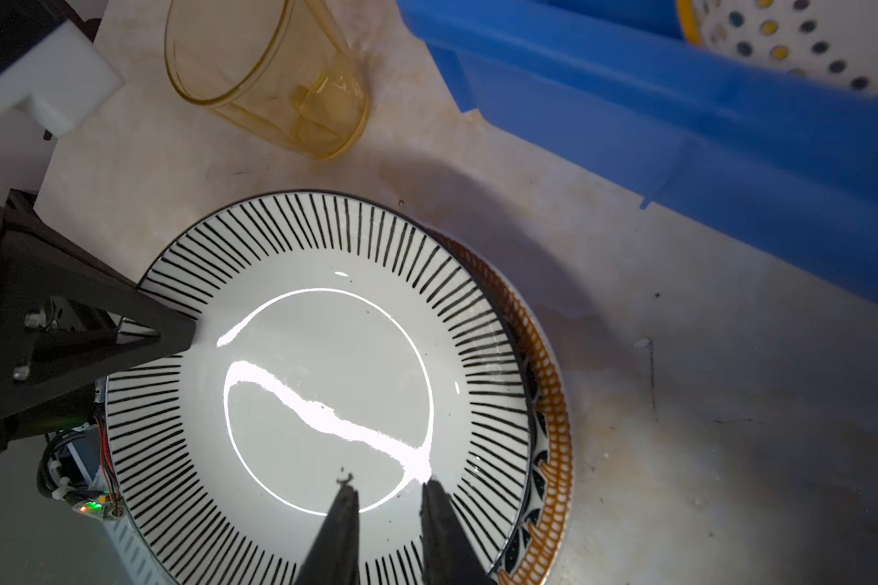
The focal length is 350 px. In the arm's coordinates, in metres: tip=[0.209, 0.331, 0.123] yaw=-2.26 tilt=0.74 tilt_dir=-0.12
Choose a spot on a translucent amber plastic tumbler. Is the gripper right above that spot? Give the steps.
Translucent amber plastic tumbler: at (274, 82)
Spot straight below the gripper: (459, 435)
Gap right in the image ≈ -0.068 m
Gap up in the image ≈ 0.153 m
Image right, in the arm's axes = (cos(yaw), sin(yaw)) = (cos(-2.26), sin(-2.26)) = (-0.636, -0.772)
Image up, in the arm's axes = (-sin(yaw), cos(yaw)) = (0.772, -0.636)
Move = gap right * image right + gap up * image up = -0.068 * (-0.636, -0.772) + 0.153 * (0.772, -0.636) = (0.161, -0.045) m
New position = tip + move = (0.209, 0.331) + (0.161, -0.045) = (0.370, 0.286) m
Distance to move = sqrt(0.161^2 + (-0.045)^2) = 0.167 m
Lined up (within 0.02 m)? 0.167 >= 0.02, so no
